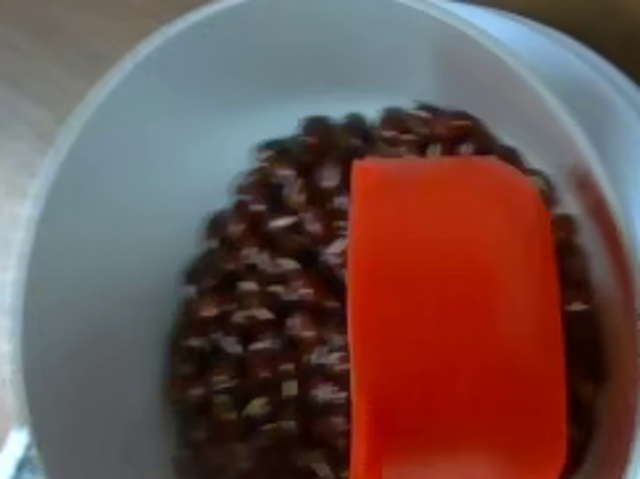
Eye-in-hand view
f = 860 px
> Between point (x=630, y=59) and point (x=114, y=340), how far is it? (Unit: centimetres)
The distance separating point (x=114, y=340) and point (x=630, y=59) is roughly 13.6 cm.
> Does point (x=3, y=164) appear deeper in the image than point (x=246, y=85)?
yes
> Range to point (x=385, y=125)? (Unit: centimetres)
The depth at point (x=385, y=125) is 17.7 cm.
